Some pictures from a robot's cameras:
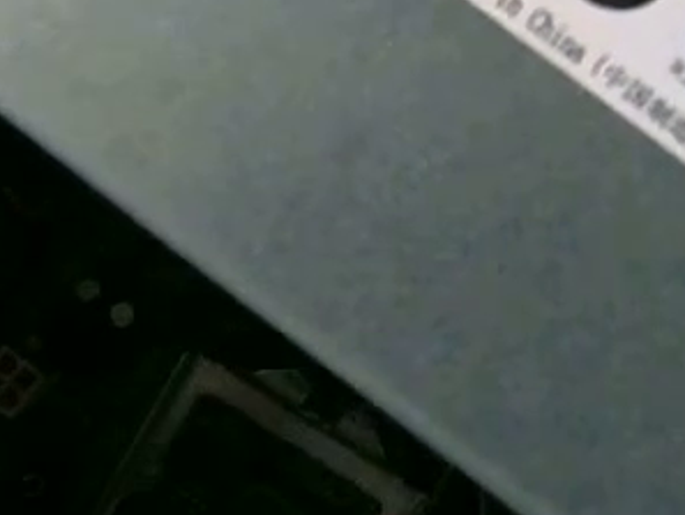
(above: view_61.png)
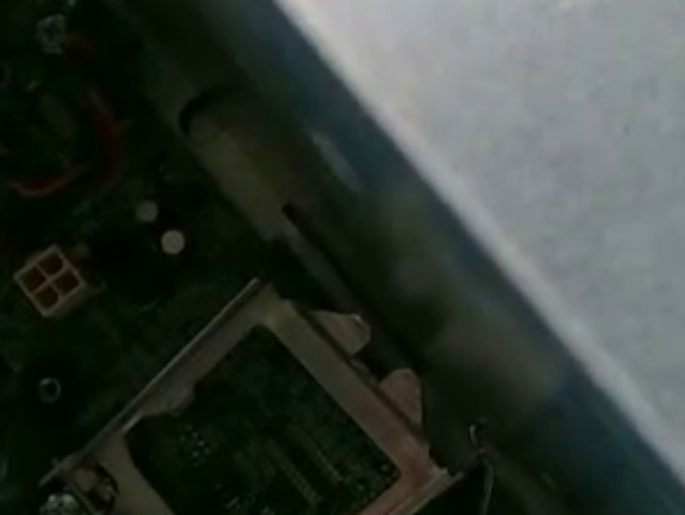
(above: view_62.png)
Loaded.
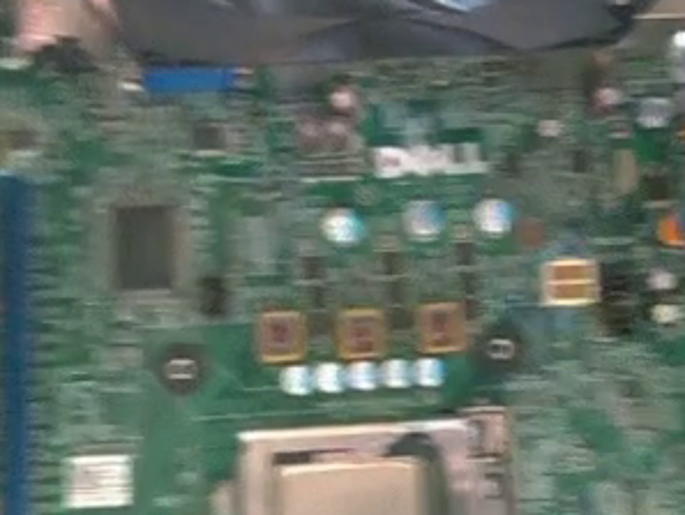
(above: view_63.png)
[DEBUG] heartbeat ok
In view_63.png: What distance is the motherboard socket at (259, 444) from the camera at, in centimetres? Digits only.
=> 21.2
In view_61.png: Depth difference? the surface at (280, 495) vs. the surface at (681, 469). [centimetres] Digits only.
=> 13.8
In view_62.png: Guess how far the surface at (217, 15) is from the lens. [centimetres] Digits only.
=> 7.0
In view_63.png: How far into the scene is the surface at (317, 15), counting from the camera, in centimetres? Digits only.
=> 17.1
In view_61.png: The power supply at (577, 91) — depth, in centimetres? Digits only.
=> 4.5
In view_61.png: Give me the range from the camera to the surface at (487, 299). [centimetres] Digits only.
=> 4.4
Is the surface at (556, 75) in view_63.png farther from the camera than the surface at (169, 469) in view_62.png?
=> Yes.
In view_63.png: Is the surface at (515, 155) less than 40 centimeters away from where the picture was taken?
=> Yes.
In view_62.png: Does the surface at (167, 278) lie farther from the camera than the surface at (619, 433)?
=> Yes.
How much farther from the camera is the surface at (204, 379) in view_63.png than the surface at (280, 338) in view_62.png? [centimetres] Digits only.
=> 3.4
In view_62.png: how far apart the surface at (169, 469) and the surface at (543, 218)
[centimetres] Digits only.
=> 15.1
